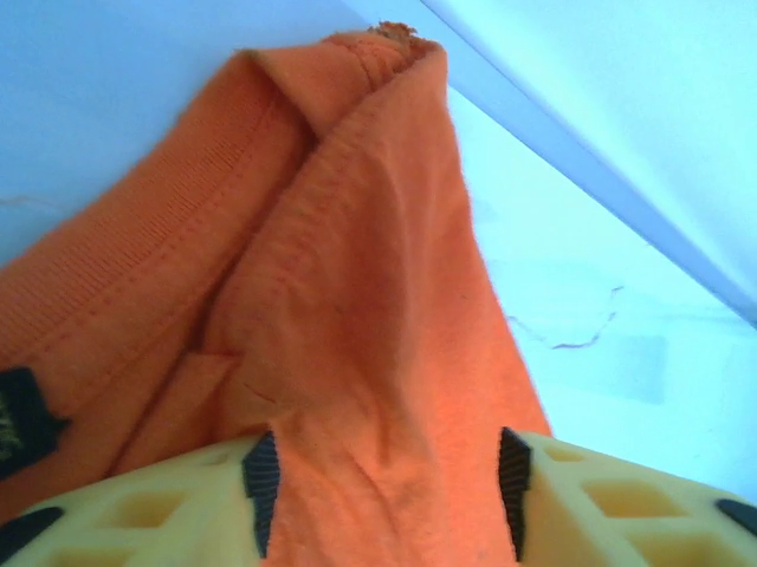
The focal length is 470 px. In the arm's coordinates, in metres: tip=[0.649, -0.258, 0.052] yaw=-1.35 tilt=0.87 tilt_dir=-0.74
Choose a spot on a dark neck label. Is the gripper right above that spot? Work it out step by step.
Dark neck label: pixel (21, 419)
Going straight down, the gripper lands at: (359, 445)
Offset right in the image ≈ -0.057 m
Offset up in the image ≈ 0.015 m
Image right, in the arm's axes = (cos(yaw), sin(yaw)) = (cos(-1.35), sin(-1.35)) = (0.219, -0.976)
Image up, in the arm's axes = (-sin(yaw), cos(yaw)) = (0.976, 0.219)
Move = offset right × image right + offset up × image up = -0.057 × (0.219, -0.976) + 0.015 × (0.976, 0.219) = (0.002, 0.059) m
Goal = tip + move = (0.649, -0.258) + (0.002, 0.059) = (0.651, -0.199) m
Distance to move = √(0.002² + 0.059²) = 0.059 m
Lined up (within 0.02 m)? 0.059 ≥ 0.02, so no
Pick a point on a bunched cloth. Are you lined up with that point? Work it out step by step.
Bunched cloth: pixel (355, 295)
Going straight down, the gripper lands at: (359, 445)
Offset right in the image ≈ -0.003 m
Offset up in the image ≈ 0.031 m
Image right, in the arm's axes = (cos(yaw), sin(yaw)) = (cos(-1.35), sin(-1.35)) = (0.219, -0.976)
Image up, in the arm's axes = (-sin(yaw), cos(yaw)) = (0.976, 0.219)
Move = offset right × image right + offset up × image up = -0.003 × (0.219, -0.976) + 0.031 × (0.976, 0.219) = (0.030, 0.010) m
Goal = tip + move = (0.649, -0.258) + (0.030, 0.010) = (0.679, -0.248) m
Distance to move = √(0.030² + 0.010²) = 0.032 m
Lined up (within 0.02 m)? 0.032 ≥ 0.02, so no
